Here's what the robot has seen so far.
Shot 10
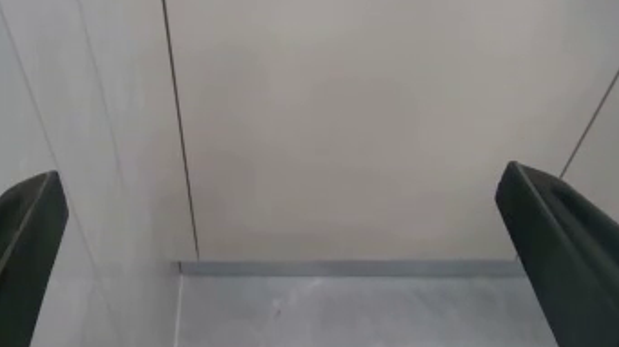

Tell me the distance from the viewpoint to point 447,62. ~51.5 centimeters
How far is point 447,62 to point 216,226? ~29.4 centimeters
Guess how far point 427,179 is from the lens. ~62.6 centimeters
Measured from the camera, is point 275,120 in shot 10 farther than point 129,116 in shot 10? yep
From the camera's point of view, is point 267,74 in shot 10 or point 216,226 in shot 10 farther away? point 216,226 in shot 10
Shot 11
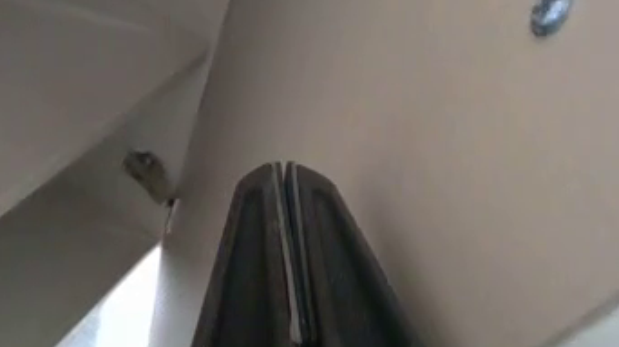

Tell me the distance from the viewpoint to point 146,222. ~63.1 centimeters
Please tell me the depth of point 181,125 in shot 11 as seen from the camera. ~52.9 centimeters
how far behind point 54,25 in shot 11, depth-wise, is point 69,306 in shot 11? ~13.6 centimeters
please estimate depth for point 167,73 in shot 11 ~45.2 centimeters
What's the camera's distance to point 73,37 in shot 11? ~43.3 centimeters
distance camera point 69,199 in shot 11 ~64.2 centimeters
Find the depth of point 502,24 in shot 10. ~49.1 centimeters
